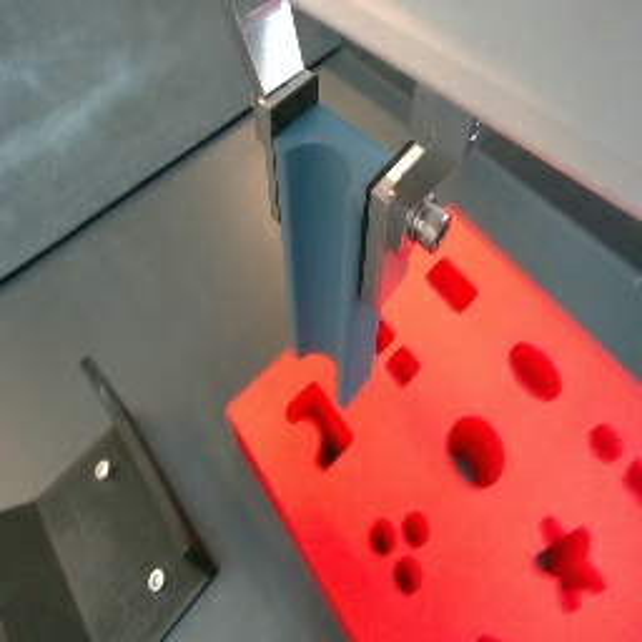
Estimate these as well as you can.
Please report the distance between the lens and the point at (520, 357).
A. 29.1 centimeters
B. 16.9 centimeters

A

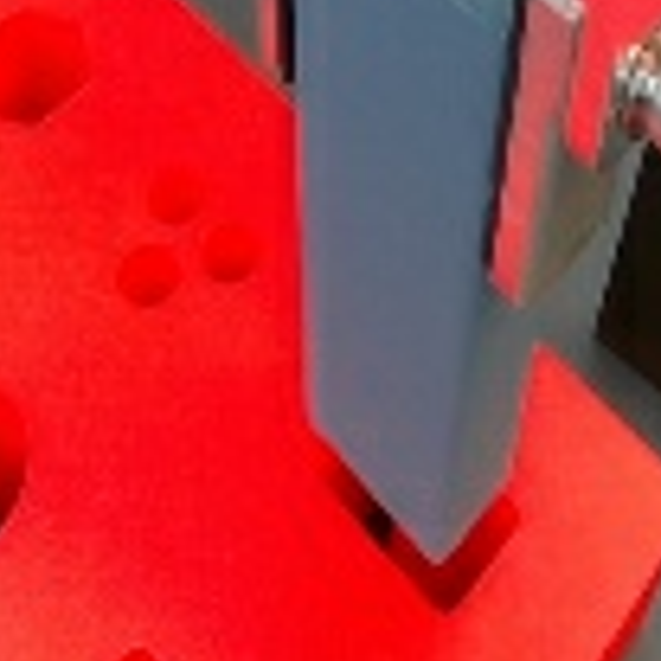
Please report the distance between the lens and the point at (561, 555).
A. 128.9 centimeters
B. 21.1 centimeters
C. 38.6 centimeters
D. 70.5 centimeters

B

